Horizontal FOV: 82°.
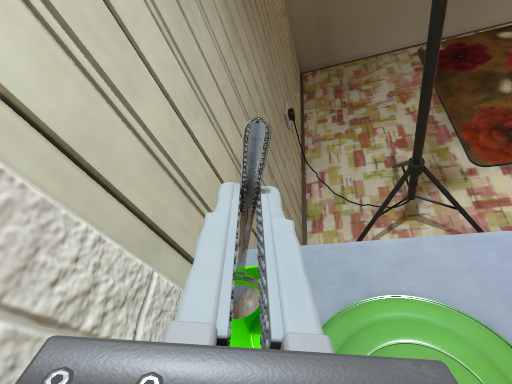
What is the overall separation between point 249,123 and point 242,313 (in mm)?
156

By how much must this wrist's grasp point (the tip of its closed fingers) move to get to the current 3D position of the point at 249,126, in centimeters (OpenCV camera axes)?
(0.1, -3.5, -2.5)

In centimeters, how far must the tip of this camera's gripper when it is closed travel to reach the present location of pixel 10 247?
14.6

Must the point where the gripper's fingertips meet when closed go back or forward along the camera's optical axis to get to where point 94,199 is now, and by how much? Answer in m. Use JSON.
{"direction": "forward", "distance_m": 0.076}

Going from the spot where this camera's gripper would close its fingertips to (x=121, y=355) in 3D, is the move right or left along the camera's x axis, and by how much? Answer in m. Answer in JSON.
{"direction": "left", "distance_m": 0.021}

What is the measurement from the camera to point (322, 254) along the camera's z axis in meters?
0.356

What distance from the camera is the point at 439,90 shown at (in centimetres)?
145.4

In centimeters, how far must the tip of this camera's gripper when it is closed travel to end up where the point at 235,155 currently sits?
42.0

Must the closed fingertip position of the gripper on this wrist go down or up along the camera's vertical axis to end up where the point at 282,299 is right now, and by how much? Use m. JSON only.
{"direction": "down", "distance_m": 0.028}

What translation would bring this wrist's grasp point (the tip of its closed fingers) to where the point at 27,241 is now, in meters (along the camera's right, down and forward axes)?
(-0.140, 0.028, 0.017)

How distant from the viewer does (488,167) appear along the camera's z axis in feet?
3.749

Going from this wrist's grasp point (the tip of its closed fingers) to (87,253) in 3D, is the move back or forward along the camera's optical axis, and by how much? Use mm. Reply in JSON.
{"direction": "forward", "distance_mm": 58}

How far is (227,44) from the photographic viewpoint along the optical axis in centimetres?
61.7

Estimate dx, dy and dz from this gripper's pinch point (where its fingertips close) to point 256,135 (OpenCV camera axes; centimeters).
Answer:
(0.4, -3.1, -2.2)

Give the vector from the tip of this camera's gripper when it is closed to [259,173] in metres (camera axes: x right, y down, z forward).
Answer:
(0.006, -0.013, -0.012)

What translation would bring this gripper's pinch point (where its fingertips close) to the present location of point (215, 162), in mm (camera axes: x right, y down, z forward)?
(-63, -52, 316)

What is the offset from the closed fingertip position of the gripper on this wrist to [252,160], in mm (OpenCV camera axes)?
(2, -20, -16)

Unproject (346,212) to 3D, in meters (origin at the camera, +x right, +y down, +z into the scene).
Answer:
(0.376, 0.085, 1.219)
